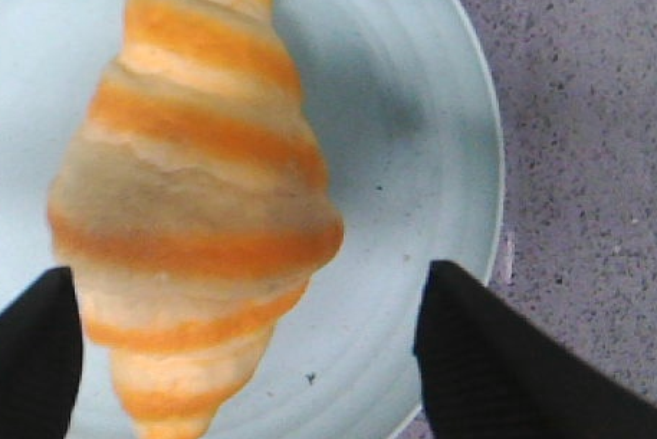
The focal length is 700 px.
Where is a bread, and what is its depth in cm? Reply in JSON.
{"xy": [194, 220], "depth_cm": 17.6}
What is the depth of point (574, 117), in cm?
26.7
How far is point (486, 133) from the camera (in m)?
0.23
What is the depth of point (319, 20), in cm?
23.1
